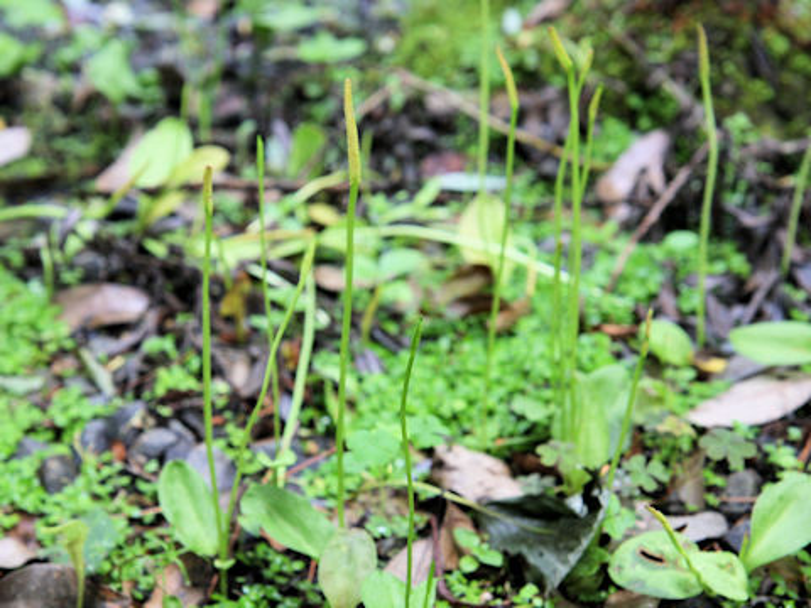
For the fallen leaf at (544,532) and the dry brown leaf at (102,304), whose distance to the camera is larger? The dry brown leaf
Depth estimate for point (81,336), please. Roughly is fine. 41 cm
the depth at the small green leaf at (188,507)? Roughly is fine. 32 cm
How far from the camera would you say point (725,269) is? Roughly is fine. 44 cm
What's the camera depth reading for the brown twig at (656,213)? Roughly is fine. 45 cm
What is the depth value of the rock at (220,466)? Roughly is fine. 35 cm
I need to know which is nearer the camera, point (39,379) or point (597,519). Point (597,519)
